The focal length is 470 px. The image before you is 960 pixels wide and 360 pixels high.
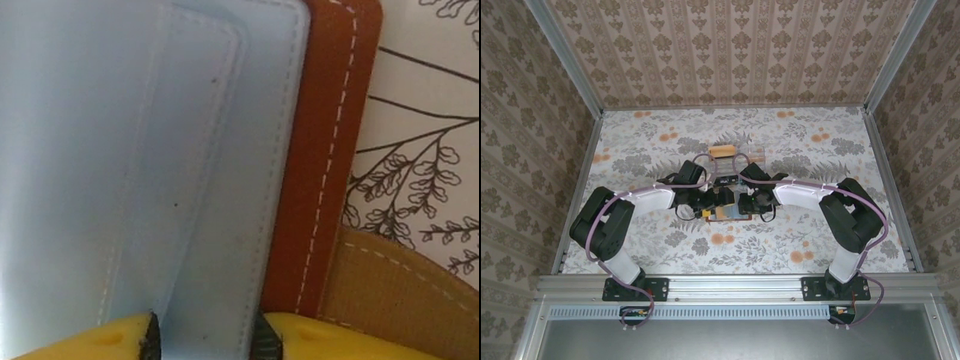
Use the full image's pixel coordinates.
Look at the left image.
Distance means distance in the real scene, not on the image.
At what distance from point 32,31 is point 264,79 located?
0.141ft

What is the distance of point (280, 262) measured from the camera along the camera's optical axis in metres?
0.088

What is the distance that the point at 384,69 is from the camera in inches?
3.09

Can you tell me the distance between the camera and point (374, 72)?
3.11 inches

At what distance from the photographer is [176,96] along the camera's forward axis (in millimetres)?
80

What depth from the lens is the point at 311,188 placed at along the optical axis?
3.25 inches

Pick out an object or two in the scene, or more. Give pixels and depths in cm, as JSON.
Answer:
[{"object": "card holder", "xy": [334, 143], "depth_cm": 8.0}]

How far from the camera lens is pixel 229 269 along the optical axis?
88 millimetres

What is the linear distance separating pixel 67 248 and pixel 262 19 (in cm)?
5.9

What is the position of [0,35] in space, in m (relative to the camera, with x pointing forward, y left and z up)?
(0.082, 0.044, 0.027)

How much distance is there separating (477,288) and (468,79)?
0.120ft

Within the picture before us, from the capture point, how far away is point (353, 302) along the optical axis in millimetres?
88

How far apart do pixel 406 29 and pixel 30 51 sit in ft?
0.216

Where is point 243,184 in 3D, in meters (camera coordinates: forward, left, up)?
(0.083, -0.001, -0.001)

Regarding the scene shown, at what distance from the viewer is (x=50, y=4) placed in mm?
79
